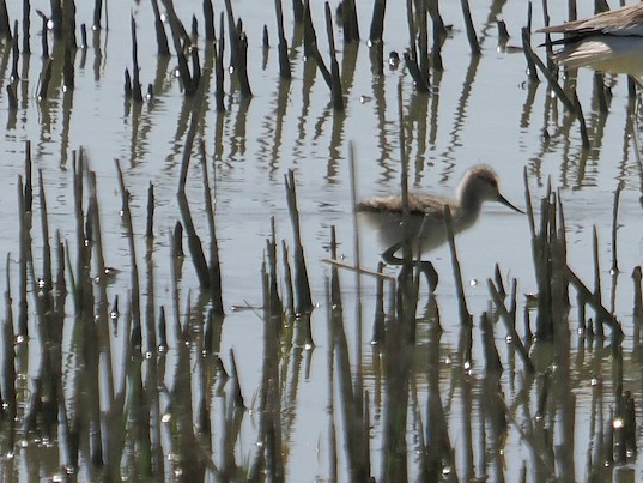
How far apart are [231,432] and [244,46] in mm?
8319

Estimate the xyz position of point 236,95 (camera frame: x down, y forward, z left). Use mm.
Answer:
(-515, 17770, 299)

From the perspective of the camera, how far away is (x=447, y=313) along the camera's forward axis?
519 inches

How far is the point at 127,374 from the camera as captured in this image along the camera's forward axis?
10134 millimetres

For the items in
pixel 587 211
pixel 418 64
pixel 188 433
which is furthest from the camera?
pixel 418 64

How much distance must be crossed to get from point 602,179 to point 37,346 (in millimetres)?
4262

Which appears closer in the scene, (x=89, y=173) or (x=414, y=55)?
(x=89, y=173)

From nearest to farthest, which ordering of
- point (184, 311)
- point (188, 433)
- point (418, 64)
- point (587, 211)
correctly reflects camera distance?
point (188, 433) < point (184, 311) < point (587, 211) < point (418, 64)

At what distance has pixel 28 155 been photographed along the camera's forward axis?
12634 mm

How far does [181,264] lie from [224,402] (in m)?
2.01

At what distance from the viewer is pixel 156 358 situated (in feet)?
32.7

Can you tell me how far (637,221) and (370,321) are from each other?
2433 mm

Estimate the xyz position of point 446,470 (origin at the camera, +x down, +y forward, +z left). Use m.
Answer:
(0.46, 10.07, -0.25)

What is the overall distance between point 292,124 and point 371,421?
6.27m

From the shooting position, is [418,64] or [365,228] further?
[418,64]

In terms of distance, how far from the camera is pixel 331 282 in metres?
10.1

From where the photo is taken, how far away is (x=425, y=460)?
985cm

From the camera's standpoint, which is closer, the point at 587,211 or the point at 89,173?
the point at 89,173

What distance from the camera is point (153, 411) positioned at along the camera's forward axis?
10.1 meters

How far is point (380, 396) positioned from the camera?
1086 cm

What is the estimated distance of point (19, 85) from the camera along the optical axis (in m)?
17.7

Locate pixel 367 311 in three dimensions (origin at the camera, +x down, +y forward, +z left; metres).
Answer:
(0.18, 13.01, -0.12)

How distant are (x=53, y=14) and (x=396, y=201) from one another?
4.28m
